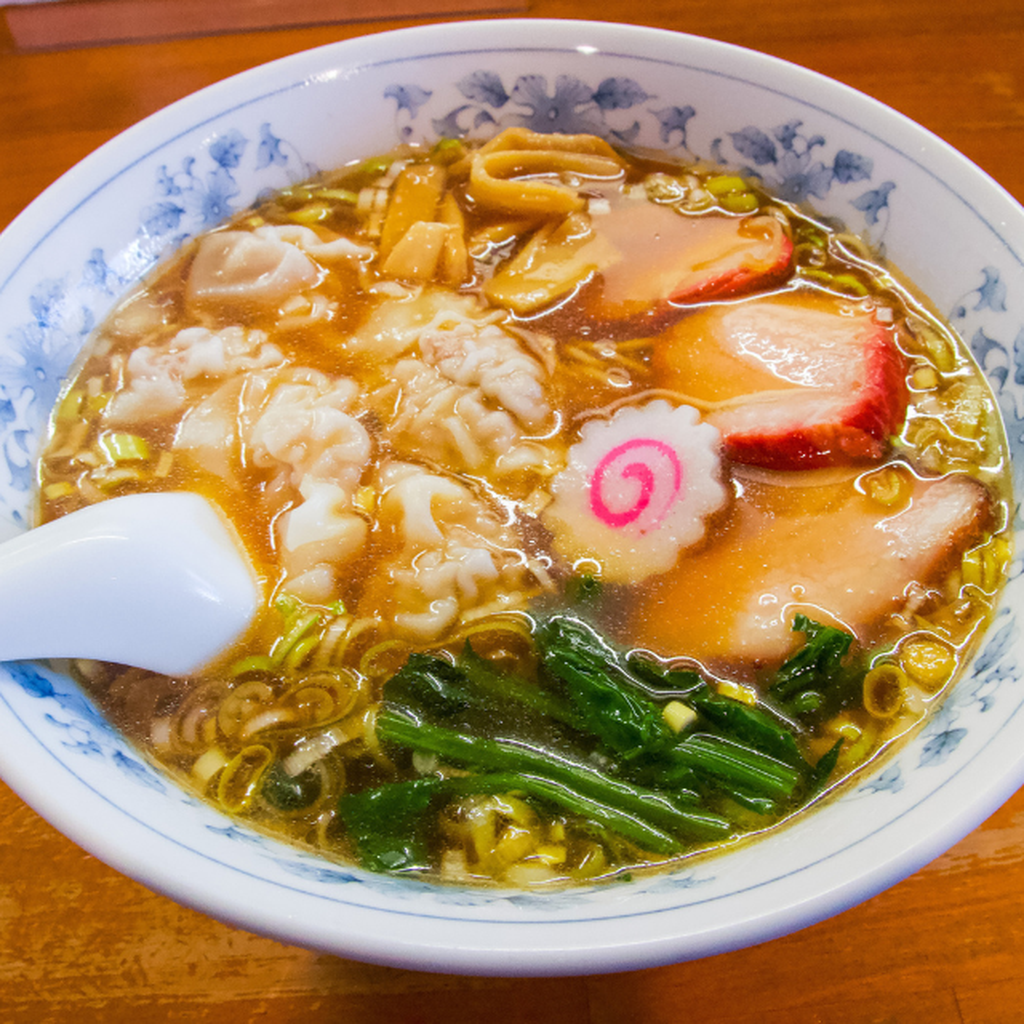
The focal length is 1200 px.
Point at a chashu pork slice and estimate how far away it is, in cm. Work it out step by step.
Pixel: (810, 568)
Opposite edges: (637, 629), (989, 504)
Apparent size = sqrt((989 - 637)**2 + (629 - 504)**2) = 374 px
True size ~ 6.8 cm
Distance = focal length * true size / apparent size = 1200 * 6.8 / 374 = 21.8 cm
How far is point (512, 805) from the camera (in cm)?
19.6
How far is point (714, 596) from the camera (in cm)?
21.8
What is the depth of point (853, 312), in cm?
25.4
